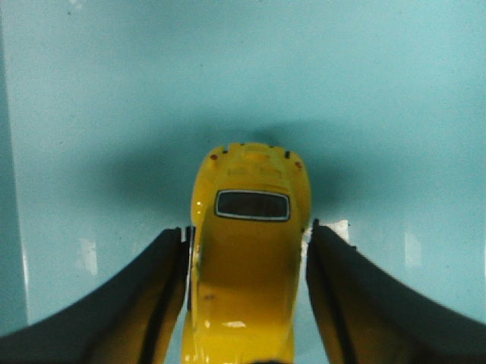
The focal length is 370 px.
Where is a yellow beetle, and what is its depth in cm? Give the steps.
Pixel: (250, 210)
Endpoints: (192, 251), (299, 258)
Apparent span = √((299 - 192)² + (258 - 251)²) = 107 px
Real span ≈ 3.5 cm
Depth = focal length · real span / apparent span = 370 · 3.5 / 107 = 12.1 cm
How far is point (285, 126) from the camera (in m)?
0.177
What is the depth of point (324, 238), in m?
0.108
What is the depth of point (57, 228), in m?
0.178
